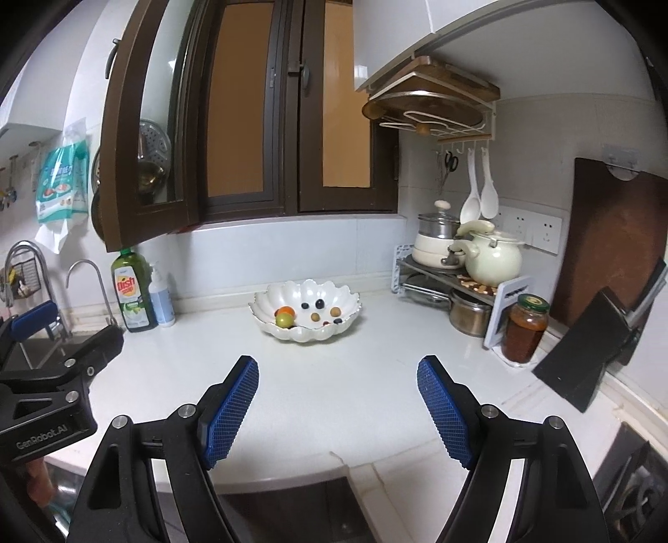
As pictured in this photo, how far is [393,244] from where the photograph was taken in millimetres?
864

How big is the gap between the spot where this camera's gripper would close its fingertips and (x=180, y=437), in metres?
0.086

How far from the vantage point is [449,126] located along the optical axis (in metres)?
0.527

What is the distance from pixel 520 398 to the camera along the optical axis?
0.376 m

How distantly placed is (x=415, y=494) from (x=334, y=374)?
28.5 centimetres

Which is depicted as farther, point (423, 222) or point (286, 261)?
point (286, 261)

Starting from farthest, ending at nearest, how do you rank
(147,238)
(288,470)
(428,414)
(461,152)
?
(461,152) > (147,238) > (428,414) > (288,470)

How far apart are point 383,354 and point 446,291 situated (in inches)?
13.80

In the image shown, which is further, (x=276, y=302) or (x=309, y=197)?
(x=309, y=197)

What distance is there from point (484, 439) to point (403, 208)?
88.2 centimetres

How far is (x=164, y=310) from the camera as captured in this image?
0.607 m

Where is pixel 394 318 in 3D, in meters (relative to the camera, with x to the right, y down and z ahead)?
(0.157, 0.088, 0.699)

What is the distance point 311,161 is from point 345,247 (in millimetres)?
302

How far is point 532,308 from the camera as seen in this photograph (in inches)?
17.00

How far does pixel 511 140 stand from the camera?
506mm

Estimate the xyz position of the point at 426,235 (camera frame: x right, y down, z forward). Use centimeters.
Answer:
(25.6, -14.8, 70.3)

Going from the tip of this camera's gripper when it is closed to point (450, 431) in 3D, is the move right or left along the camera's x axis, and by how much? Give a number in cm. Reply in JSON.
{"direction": "right", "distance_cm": 4.0}

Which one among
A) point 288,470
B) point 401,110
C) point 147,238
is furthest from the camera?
point 401,110

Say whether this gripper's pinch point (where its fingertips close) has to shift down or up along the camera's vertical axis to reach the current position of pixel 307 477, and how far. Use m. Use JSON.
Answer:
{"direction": "down", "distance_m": 0.223}

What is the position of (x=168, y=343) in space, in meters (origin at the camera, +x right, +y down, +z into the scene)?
(-0.433, 0.145, 0.547)

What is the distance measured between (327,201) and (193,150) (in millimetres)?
462

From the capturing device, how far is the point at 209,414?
73 millimetres

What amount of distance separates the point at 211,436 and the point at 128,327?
29.96 inches

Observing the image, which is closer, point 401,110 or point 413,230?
point 401,110

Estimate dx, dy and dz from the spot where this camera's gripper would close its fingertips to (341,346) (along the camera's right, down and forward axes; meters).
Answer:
(0.007, 0.099, 0.446)

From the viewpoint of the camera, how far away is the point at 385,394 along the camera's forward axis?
0.431 m

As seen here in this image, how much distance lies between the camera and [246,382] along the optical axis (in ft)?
0.328
